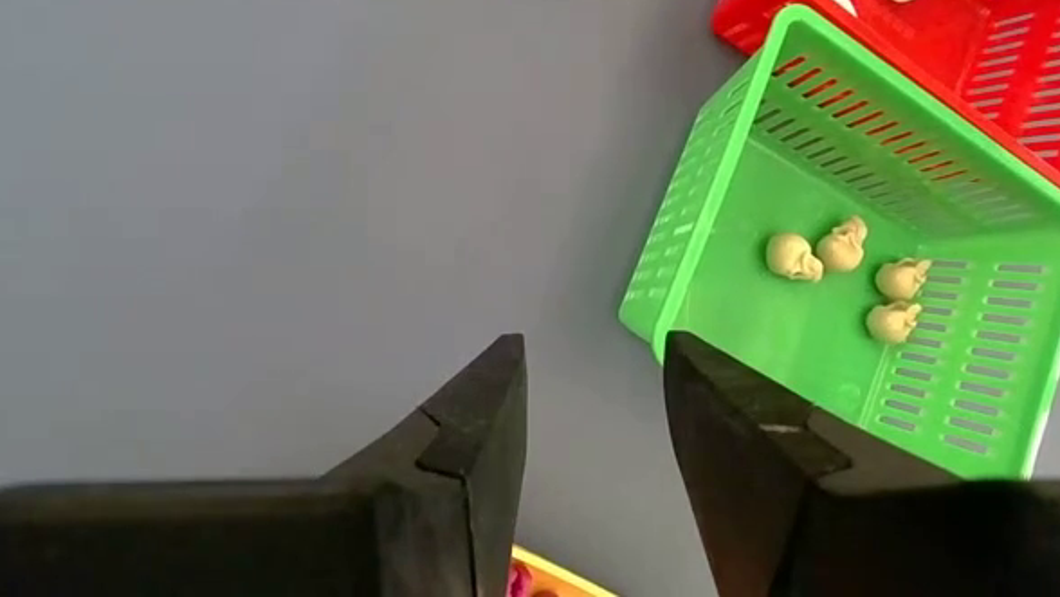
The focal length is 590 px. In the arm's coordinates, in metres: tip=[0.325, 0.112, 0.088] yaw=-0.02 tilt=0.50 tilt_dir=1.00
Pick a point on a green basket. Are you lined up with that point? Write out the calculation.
Green basket: pixel (822, 145)
Where the gripper would land: (492, 346)
Error right in the picture ≈ 0.121 m
Error up in the picture ≈ 0.073 m
Picture right, in the arm's axes = (cos(yaw), sin(yaw)) = (cos(-0.02), sin(-0.02)) = (1.000, -0.020)
Picture up, in the arm's axes = (-sin(yaw), cos(yaw)) = (0.020, 1.000)
Move = error right · picture right + error up · picture up = 0.121 · (1.000, -0.020) + 0.073 · (0.020, 1.000) = (0.122, 0.071) m
Goal = tip + move = (0.325, 0.112) + (0.122, 0.071) = (0.447, 0.183) m
Distance to move = √(0.122² + 0.071²) = 0.141 m
Lined up (within 0.02 m)? 0.141 ≥ 0.02, so no
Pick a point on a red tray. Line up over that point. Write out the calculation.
Red tray: pixel (1003, 38)
Where the gripper would land: (492, 346)
Error right in the picture ≈ 0.225 m
Error up in the picture ≈ 0.132 m
Picture right, in the arm's axes = (cos(yaw), sin(yaw)) = (cos(-0.02), sin(-0.02)) = (1.000, -0.020)
Picture up, in the arm's axes = (-sin(yaw), cos(yaw)) = (0.020, 1.000)
Move = error right · picture right + error up · picture up = 0.225 · (1.000, -0.020) + 0.132 · (0.020, 1.000) = (0.228, 0.128) m
Goal = tip + move = (0.325, 0.112) + (0.228, 0.128) = (0.553, 0.240) m
Distance to move = √(0.228² + 0.128²) = 0.261 m
Lined up already (within 0.02 m)? 0.261 ≥ 0.02, so no
